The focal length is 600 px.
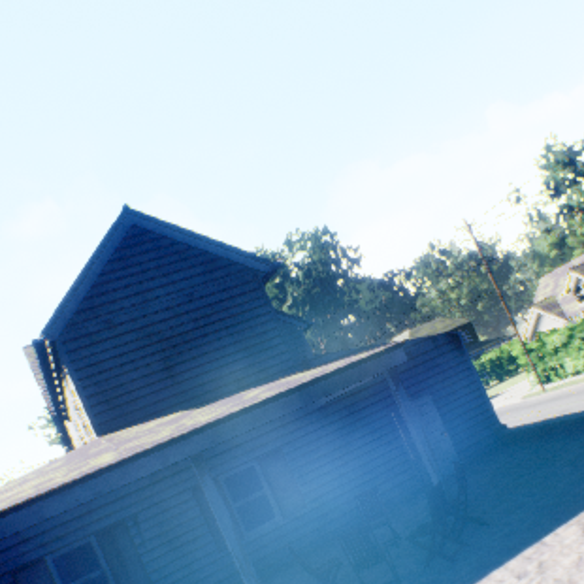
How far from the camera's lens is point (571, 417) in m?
14.1

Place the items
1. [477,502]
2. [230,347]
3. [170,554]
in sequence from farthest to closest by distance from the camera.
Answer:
[230,347]
[170,554]
[477,502]

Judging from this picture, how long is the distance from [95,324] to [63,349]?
914 millimetres

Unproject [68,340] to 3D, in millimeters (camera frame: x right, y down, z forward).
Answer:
(-5058, 1192, 14076)

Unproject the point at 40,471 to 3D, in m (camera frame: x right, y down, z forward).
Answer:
(-4.56, 3.31, 10.82)

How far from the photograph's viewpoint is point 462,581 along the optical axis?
24.5ft

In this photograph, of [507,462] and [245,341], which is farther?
[245,341]

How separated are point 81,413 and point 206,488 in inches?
268

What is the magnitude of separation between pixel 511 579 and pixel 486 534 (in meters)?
2.24

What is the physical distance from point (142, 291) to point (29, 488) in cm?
667

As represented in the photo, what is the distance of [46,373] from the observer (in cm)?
1565

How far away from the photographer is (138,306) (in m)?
14.9

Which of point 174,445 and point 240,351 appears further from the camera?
point 240,351

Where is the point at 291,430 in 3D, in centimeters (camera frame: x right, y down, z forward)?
(-2, 354, 1487)

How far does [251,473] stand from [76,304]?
5656 millimetres

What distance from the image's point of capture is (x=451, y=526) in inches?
408

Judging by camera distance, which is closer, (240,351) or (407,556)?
(407,556)

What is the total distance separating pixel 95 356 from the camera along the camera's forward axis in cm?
1411

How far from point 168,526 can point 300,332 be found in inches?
573

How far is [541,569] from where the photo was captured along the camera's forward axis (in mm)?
6699

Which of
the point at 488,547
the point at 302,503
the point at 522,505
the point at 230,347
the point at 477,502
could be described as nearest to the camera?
the point at 488,547

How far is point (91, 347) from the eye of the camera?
46.5 feet

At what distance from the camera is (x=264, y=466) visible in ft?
46.9
